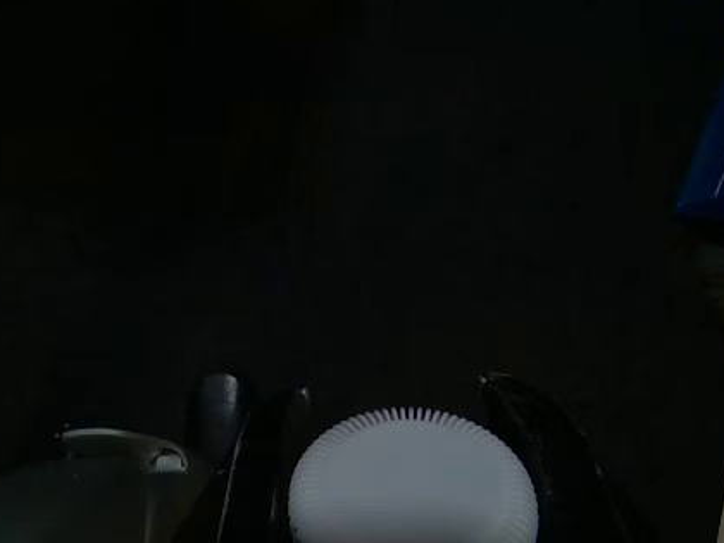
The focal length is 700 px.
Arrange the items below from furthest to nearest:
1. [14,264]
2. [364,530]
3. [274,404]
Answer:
[14,264] → [274,404] → [364,530]

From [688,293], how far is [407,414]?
0.645 meters

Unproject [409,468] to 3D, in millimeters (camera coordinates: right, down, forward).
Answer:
(5, 21, 75)

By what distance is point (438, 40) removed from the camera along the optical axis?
657 mm

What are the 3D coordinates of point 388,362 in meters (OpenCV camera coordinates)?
(0.024, 0.085, 0.646)

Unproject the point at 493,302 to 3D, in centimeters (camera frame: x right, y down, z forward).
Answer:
(12.2, 2.9, 65.3)

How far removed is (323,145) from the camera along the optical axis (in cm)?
65.1

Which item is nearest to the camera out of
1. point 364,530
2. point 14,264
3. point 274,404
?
point 364,530

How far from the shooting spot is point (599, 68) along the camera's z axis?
0.661 meters

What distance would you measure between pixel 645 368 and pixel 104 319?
0.507 metres

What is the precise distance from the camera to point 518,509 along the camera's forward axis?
0.072 m

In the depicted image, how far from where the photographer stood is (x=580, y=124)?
26.00 inches

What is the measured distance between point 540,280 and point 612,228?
83mm

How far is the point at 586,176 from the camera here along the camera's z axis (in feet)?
2.166

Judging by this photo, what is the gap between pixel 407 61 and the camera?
0.656m

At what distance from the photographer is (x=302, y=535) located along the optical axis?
0.234ft

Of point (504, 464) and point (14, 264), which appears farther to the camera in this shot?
point (14, 264)

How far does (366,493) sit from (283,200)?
1.924 feet

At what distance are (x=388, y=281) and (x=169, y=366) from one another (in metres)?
0.219

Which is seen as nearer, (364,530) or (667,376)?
(364,530)

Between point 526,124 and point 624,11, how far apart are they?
141 millimetres

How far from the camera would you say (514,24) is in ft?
2.165
